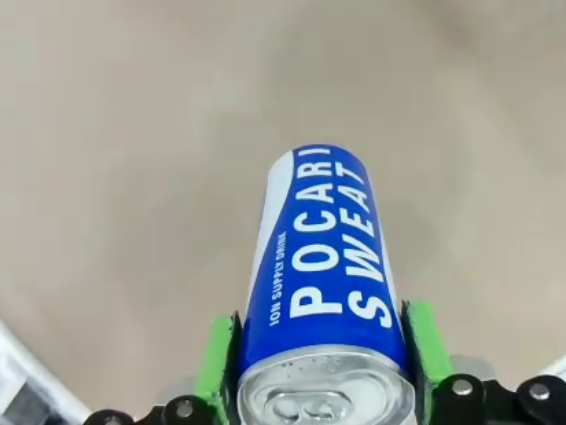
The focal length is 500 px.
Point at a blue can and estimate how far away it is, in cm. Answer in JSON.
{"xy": [323, 361], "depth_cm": 11.4}
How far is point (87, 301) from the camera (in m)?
0.360
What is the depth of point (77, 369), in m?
0.383
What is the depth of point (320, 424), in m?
0.124
